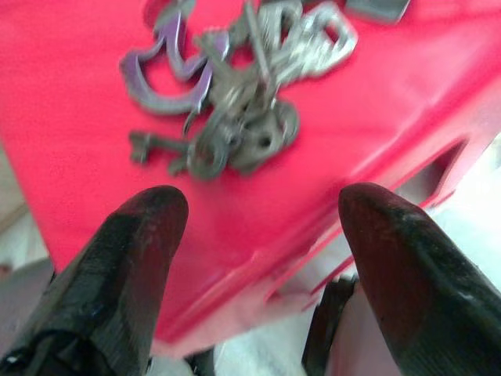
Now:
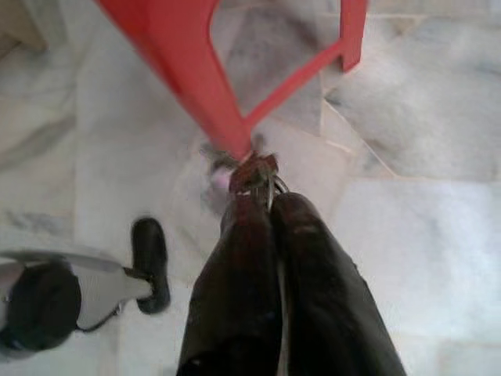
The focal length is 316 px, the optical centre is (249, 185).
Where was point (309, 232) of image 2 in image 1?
on the gripper
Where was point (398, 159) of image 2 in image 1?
out of view
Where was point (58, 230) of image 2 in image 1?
out of view
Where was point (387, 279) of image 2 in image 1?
out of view
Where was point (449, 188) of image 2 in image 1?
out of view
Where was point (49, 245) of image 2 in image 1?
out of view
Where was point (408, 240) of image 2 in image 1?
out of view
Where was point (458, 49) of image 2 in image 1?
out of view
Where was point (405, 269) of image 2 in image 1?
out of view
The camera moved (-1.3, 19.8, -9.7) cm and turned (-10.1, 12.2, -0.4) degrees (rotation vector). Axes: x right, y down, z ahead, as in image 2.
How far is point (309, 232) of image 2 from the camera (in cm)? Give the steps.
Match in image 1: it moves with the camera, so can't triangulate
Depth by eye: about 6.8 cm
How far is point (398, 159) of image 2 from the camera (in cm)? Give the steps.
Match in image 1: out of view, so can't triangulate
Depth by eye: about 60.8 cm
